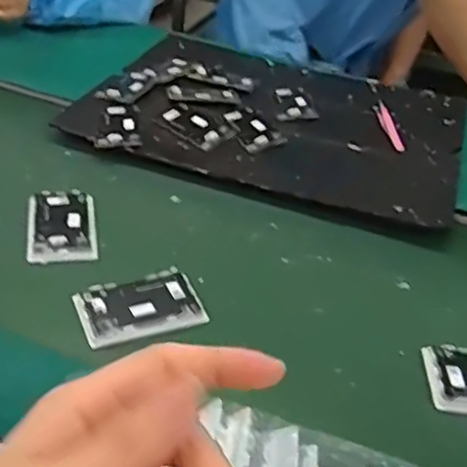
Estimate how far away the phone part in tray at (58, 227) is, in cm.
67.5
